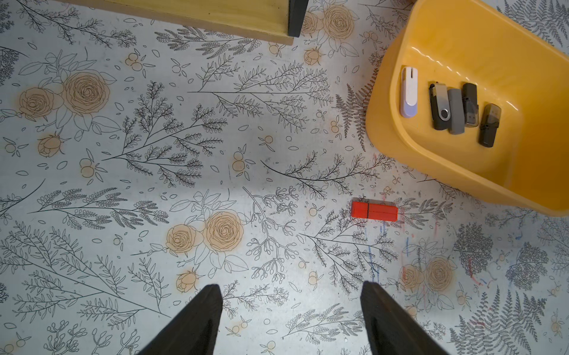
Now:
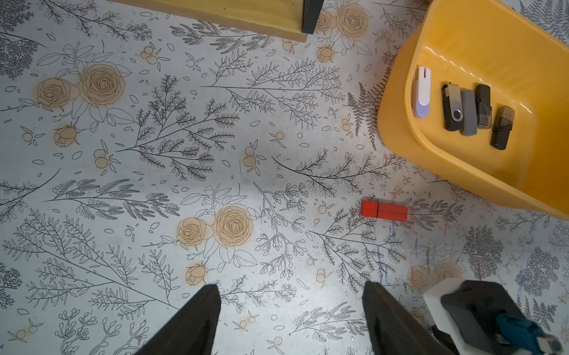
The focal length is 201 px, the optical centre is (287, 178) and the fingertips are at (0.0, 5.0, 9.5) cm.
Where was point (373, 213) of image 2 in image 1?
[364, 214]
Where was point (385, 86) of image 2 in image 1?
[373, 87]
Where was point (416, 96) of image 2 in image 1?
[403, 96]
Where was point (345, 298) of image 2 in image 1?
[338, 300]
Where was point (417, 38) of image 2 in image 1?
[401, 39]
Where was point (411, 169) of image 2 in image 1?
[400, 169]
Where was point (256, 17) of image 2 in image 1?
[242, 21]
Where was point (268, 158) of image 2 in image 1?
[257, 162]
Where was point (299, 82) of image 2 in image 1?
[286, 86]
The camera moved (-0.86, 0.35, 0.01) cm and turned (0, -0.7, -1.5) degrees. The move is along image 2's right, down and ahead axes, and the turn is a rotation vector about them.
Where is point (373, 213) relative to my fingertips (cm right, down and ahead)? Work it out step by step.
Match in image 1: (364, 214)
Lens distortion: small
Corrected for the turn = (364, 214) rotated by (0, 0.7, 1.5) degrees = (366, 216)
Disparity in x = 366 - 373 = -7 px, too small to triangulate
Depth by eye ≈ 22.5 cm
Right of the camera ≈ 9.6 cm
Down from the camera ≈ 3.7 cm
From the fingertips = (right, down, depth) - fingertips = (9.6, 3.7, 22.5) - (0.0, 5.0, 9.5) = (9.6, -1.3, 13.0) cm
Between the fingers? no
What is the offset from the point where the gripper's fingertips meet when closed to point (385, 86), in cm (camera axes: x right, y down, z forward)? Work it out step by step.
Match in image 1: (373, 87)
Lens distortion: small
Corrected for the turn = (373, 87) rotated by (0, 0.7, 1.5) degrees = (378, 89)
Disparity in x = 378 - 385 = -7 px, too small to triangulate
Depth by eye ≈ 22.7 cm
Right of the camera ≈ 11.1 cm
Down from the camera ≈ -9.7 cm
From the fingertips = (right, down, depth) - fingertips = (11.1, -9.7, 22.7) - (0.0, 5.0, 9.5) = (11.1, -14.7, 13.2) cm
Between the fingers? no
